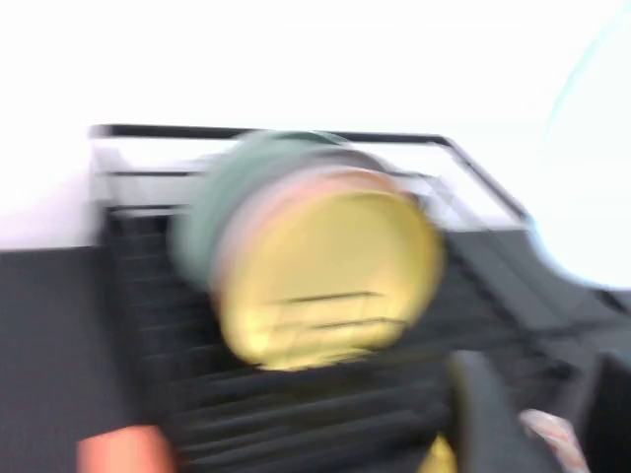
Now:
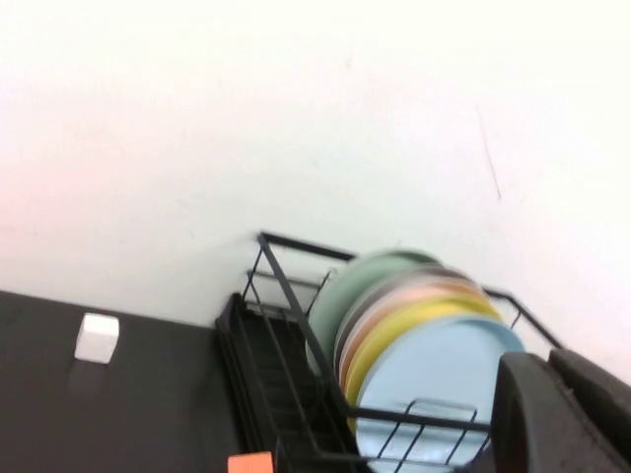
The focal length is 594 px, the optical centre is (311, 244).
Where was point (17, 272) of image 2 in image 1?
out of view
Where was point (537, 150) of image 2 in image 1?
out of view
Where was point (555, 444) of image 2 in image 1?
on the gripper
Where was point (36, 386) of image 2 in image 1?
out of view
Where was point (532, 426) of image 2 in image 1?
on the gripper
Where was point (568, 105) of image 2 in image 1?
out of view
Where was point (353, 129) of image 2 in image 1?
out of view
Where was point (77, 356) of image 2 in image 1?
out of view
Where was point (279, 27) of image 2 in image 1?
out of view
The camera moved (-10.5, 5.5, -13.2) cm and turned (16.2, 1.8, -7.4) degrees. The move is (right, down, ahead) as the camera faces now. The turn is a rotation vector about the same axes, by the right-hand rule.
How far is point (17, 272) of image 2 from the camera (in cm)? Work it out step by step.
Same point in image 1: out of view, so can't triangulate
Depth by eye ≈ 66.5 cm
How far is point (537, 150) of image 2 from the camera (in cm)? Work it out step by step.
Same point in image 1: out of view, so can't triangulate
Depth by eye ≈ 80.3 cm
